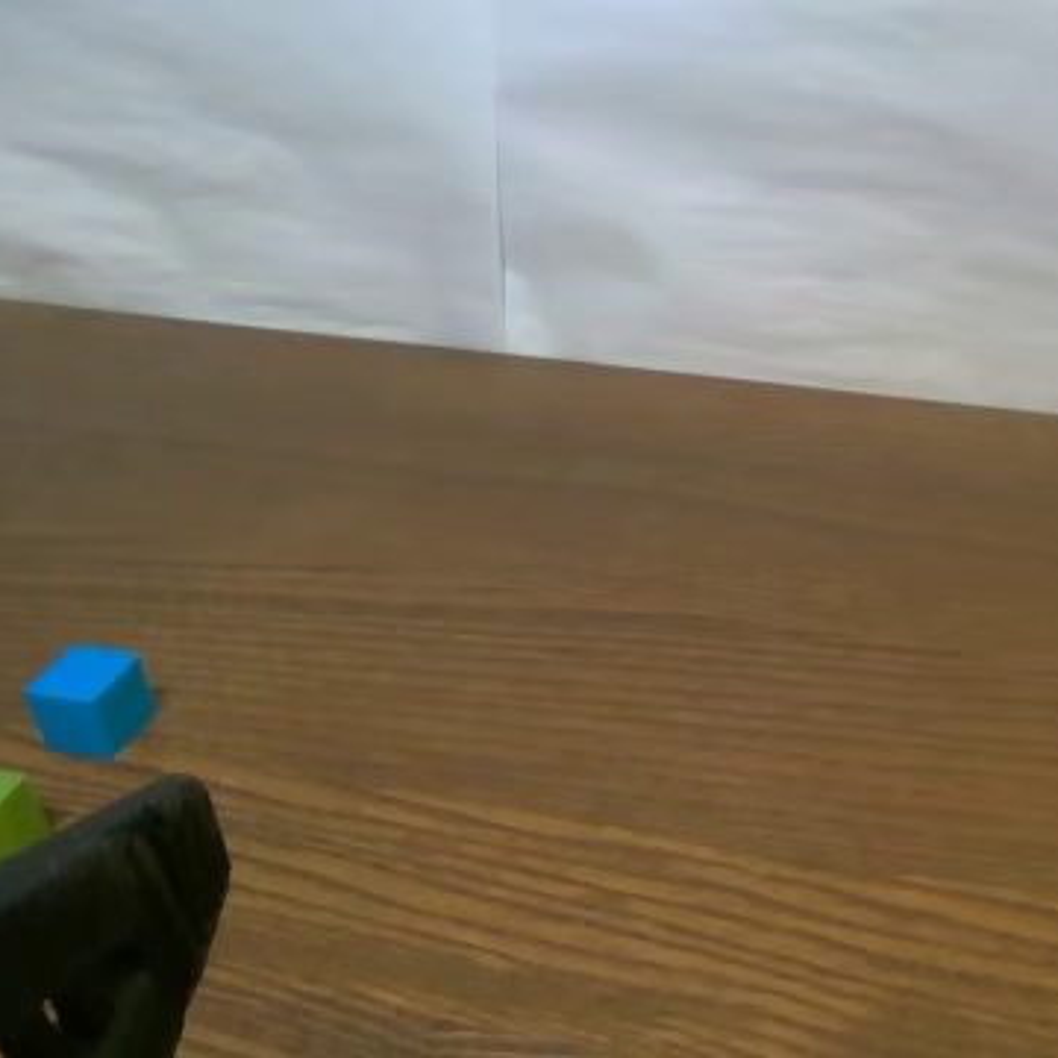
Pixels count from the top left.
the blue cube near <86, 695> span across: 4.1 cm
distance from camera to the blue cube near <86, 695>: 32.2 cm
